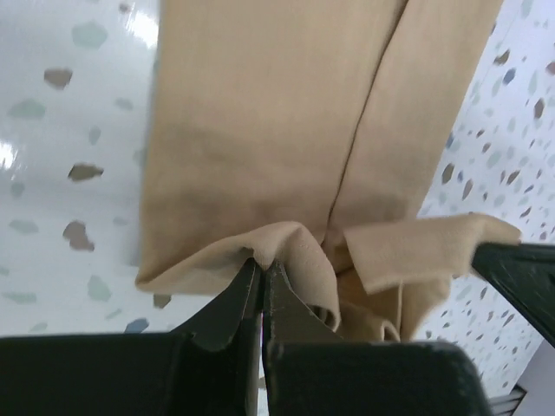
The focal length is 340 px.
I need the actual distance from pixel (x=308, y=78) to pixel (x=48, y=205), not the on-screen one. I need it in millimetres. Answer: Around 157mm, point to point.
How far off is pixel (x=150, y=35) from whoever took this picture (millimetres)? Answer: 160mm.
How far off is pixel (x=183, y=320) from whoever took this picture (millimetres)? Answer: Roughly 229mm.
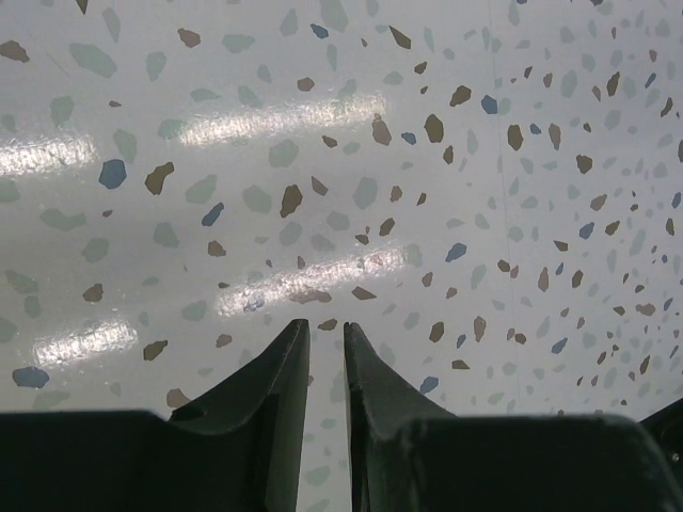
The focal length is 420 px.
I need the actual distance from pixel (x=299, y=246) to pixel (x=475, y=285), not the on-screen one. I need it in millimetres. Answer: Around 142mm, point to point.
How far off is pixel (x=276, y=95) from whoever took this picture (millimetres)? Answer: 238mm.
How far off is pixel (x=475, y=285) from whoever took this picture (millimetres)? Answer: Roughly 316mm.
